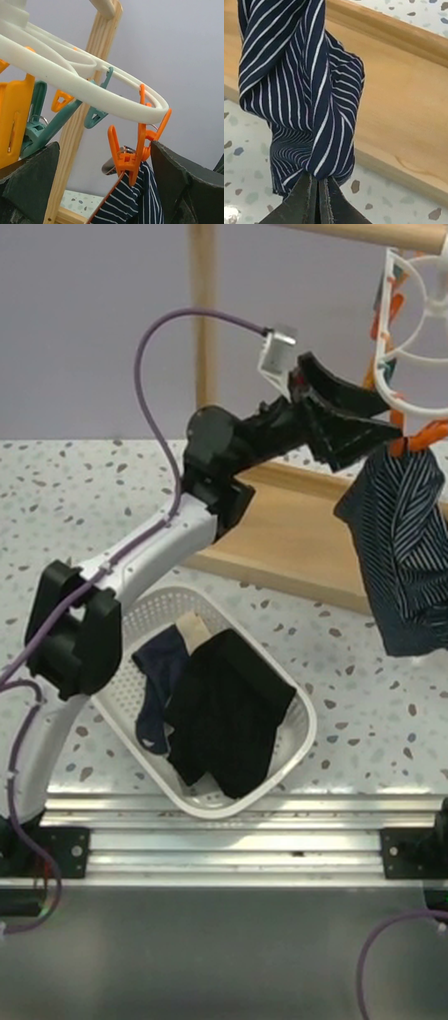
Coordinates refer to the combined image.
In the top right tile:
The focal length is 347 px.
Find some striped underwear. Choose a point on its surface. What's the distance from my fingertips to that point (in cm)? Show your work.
Where the fingertips would meet: at (317, 179), depth ≈ 14.9 cm
Striped underwear: at (293, 53), depth ≈ 18.0 cm
Ahead = object depth - fingertip depth = 18.0 - 14.9 = 3.1 cm
Right of the fingertips ≈ -1.3 cm
Down from the fingertips ≈ -6.2 cm
Total distance = √(ahead² + right² + down²) = √(3.1² + (-1.3)² + (-6.2)²) = 7.1 cm
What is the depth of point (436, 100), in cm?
54.6
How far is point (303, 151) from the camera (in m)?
0.177
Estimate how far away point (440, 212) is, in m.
0.479
